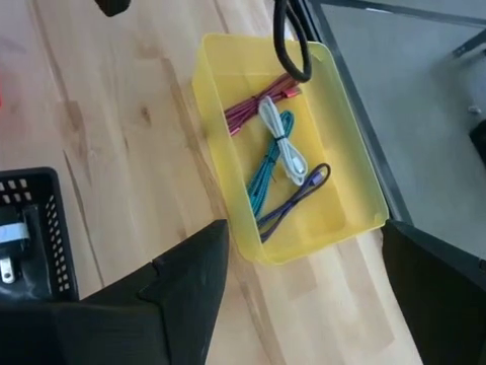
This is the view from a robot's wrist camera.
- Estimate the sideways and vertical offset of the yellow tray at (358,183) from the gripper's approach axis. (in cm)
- Right by 9.4 cm, then down by 10.2 cm
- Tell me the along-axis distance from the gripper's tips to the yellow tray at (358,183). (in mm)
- 322 mm
